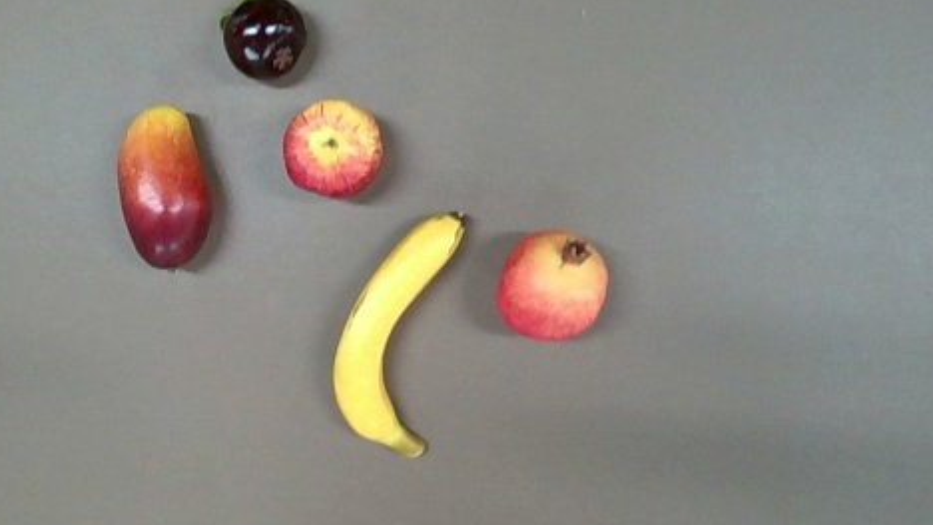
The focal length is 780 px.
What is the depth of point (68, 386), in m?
0.648
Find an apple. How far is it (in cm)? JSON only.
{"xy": [551, 292], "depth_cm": 52.4}
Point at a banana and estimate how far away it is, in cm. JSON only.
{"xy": [427, 246], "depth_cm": 56.6}
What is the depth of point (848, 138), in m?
0.558
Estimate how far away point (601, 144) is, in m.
0.578
